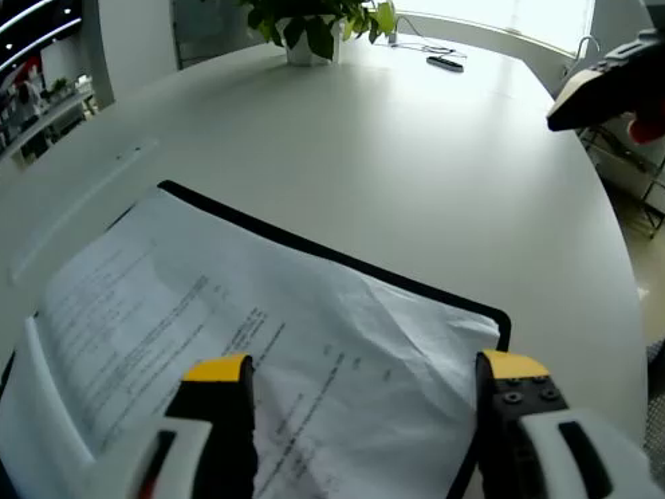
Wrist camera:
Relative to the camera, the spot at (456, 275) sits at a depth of 16.2 cm.
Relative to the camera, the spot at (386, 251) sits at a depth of 17.9 cm.
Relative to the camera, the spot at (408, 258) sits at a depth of 17.4 cm.
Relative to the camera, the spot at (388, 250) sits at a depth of 17.9 cm.
